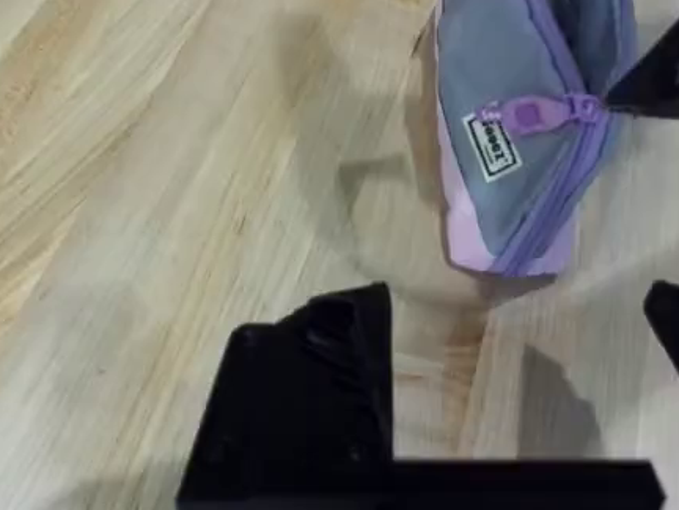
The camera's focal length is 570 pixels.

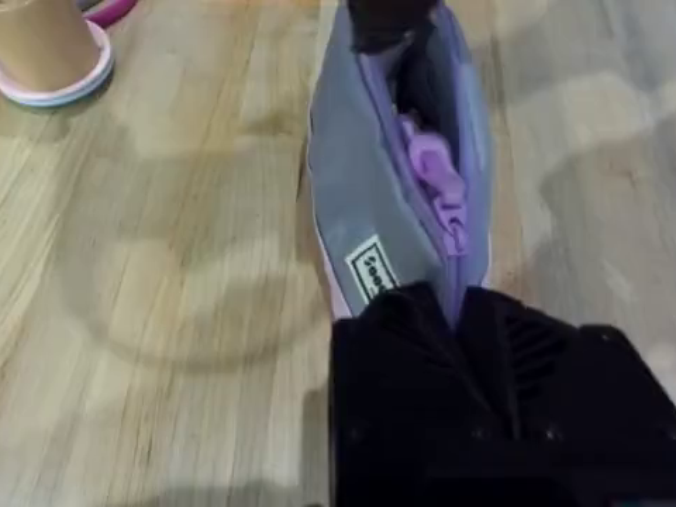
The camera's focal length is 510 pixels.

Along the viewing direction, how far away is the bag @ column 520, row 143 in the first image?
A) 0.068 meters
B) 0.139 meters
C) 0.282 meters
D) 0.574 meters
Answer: C
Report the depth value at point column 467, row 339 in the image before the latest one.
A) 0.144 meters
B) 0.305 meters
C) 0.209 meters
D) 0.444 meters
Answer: B
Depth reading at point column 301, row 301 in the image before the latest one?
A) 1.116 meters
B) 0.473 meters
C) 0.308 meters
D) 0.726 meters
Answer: C
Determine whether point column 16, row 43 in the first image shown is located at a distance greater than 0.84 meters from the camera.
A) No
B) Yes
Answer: A
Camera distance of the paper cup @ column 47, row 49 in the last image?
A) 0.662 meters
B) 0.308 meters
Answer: B
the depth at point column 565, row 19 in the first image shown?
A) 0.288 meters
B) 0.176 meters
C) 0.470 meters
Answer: A
